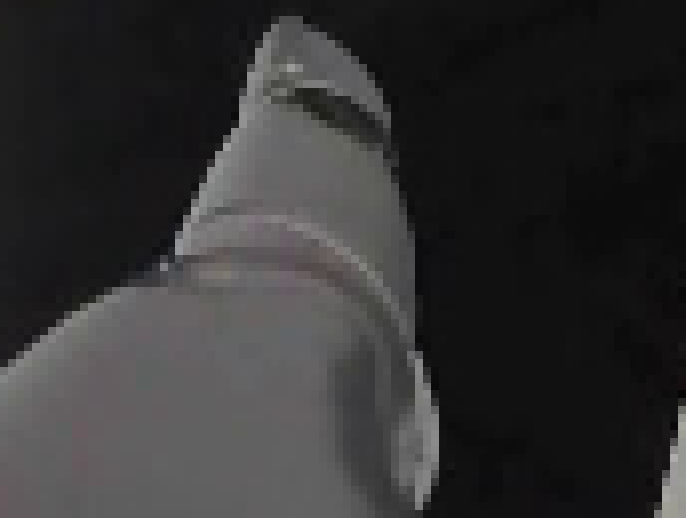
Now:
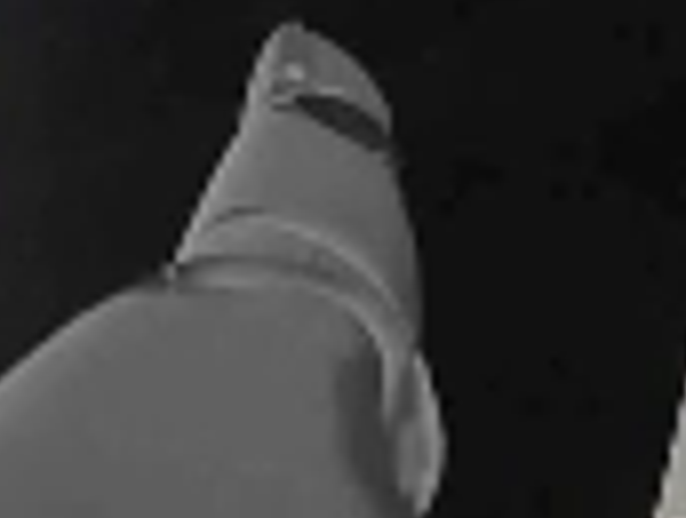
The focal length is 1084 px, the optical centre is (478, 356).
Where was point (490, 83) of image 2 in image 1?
[462, 151]
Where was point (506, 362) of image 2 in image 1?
[474, 428]
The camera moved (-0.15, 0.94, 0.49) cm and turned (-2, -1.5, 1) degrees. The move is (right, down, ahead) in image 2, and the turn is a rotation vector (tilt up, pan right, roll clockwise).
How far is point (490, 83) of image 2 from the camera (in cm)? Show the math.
In image 1: (462, 151)
Lens distortion: too large to triangulate
Depth: about 65.6 cm
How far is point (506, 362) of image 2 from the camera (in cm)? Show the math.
In image 1: (474, 428)
Lens distortion: too large to triangulate
Depth: about 64.6 cm
